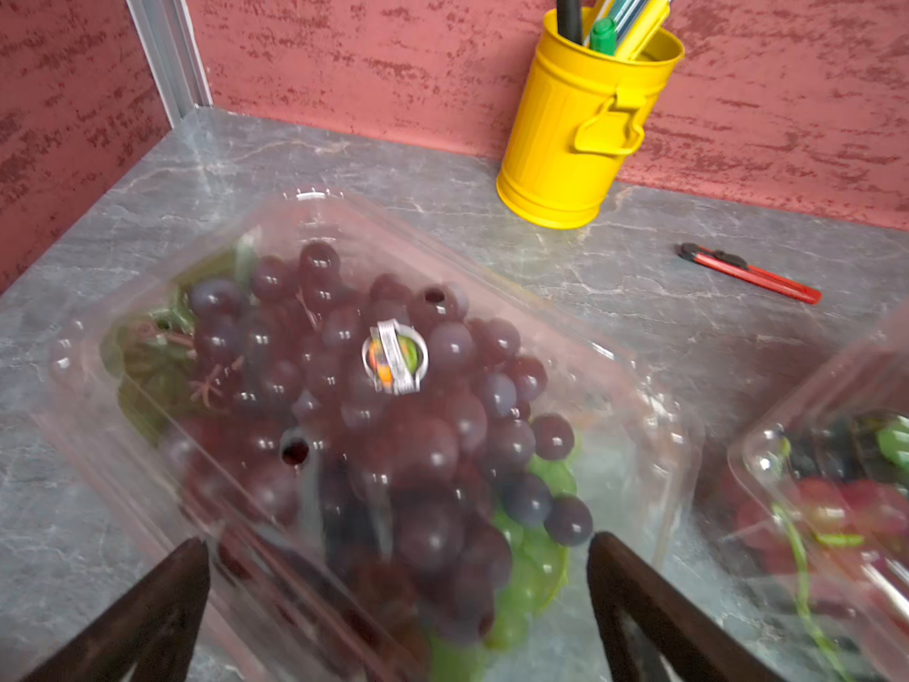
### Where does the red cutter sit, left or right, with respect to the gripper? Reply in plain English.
Right.

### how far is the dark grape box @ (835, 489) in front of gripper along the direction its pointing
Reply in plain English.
2 inches from the fingertips.

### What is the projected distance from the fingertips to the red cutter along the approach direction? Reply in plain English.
9 inches forward.

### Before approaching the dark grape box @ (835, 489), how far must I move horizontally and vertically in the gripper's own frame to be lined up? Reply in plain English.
It's 7 inches right and 1 inch down.

